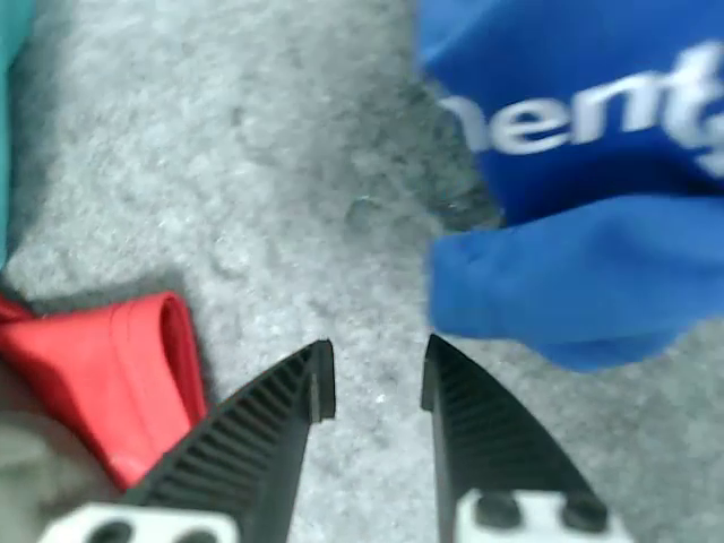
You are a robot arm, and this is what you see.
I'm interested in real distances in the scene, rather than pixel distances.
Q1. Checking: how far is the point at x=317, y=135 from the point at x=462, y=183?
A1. Around 4.3 centimeters

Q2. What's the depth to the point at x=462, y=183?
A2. Around 14.6 centimeters

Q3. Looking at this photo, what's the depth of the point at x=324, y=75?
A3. Around 14.1 centimeters

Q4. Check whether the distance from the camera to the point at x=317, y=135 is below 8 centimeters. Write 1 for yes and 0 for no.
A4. 0

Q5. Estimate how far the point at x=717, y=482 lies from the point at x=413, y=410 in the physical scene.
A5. Around 9.9 centimeters

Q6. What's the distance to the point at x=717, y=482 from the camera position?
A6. Around 16.1 centimeters

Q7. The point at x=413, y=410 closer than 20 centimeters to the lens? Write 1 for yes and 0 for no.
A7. 1

